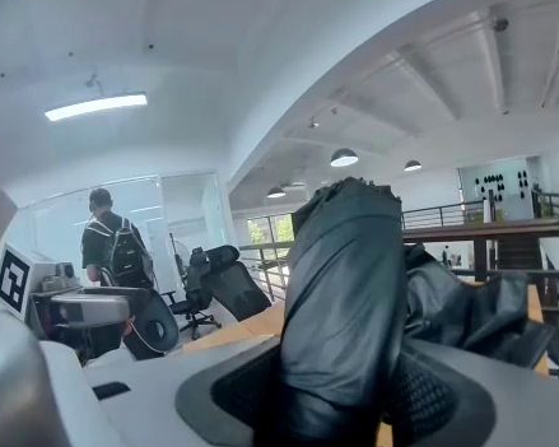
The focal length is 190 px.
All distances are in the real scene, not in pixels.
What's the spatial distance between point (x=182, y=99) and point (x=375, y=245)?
380.5 cm

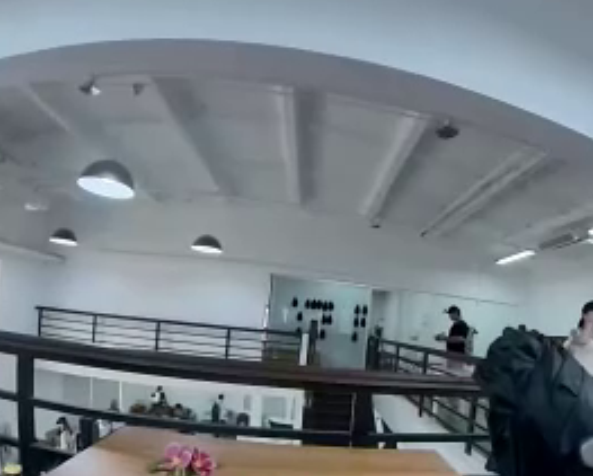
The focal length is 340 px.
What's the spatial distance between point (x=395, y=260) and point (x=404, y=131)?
258.9 cm

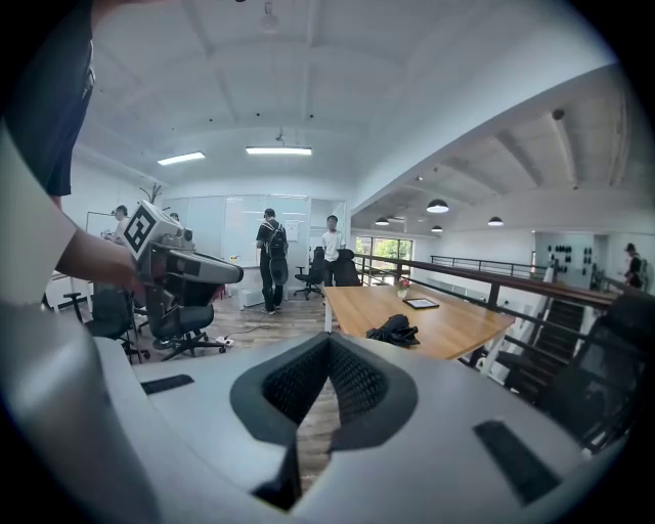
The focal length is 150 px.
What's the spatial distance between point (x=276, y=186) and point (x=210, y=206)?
175.1 cm

